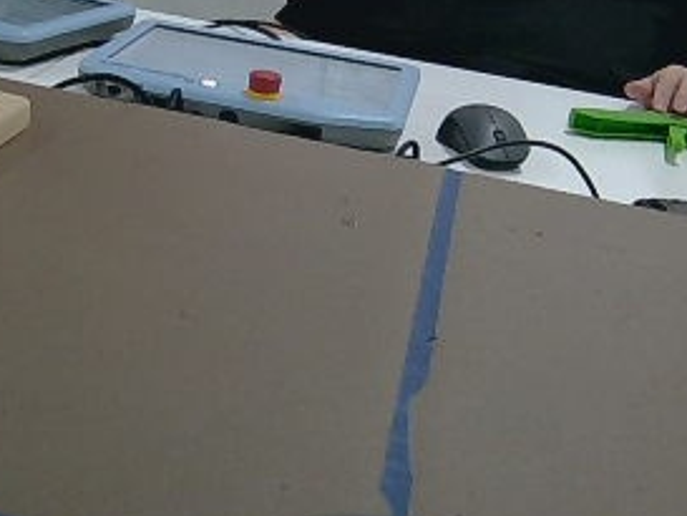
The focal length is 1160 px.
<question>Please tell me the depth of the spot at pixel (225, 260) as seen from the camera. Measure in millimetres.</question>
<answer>515mm or so.</answer>
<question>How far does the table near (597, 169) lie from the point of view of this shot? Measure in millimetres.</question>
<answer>Maybe 1091mm.</answer>
